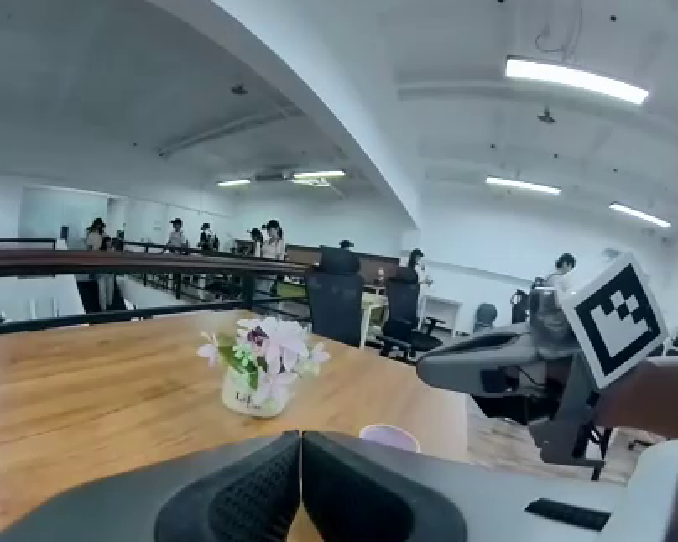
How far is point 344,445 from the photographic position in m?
0.086

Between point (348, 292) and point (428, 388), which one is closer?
point (428, 388)

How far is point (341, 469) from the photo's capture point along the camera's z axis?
71 millimetres

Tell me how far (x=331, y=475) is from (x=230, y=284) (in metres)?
3.700

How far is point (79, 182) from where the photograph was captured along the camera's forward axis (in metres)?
3.459

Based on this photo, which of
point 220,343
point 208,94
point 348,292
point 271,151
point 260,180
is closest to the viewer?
point 220,343

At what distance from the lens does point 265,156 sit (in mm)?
5456

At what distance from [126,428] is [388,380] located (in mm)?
642

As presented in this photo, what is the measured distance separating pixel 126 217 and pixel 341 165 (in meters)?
4.917

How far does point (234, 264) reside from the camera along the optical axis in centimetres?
122.8

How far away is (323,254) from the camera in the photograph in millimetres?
1596

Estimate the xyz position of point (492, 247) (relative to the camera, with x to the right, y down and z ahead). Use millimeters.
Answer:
(3141, -546, 4991)

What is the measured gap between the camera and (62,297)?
8.065 feet

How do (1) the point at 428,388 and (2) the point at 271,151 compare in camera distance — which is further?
(2) the point at 271,151

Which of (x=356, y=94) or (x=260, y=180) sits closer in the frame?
(x=356, y=94)

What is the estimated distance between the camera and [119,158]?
4096 millimetres

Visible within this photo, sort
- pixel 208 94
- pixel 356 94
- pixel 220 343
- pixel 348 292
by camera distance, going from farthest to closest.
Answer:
pixel 208 94
pixel 356 94
pixel 348 292
pixel 220 343

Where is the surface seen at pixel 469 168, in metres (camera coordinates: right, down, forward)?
(2.564, -2.043, 4.796)

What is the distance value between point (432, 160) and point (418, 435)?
5336mm

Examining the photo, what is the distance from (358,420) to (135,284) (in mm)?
5553

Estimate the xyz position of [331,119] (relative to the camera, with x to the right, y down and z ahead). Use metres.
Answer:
(-0.031, -1.203, 1.926)

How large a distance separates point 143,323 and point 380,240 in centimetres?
522.7

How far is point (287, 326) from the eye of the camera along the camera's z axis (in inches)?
15.26
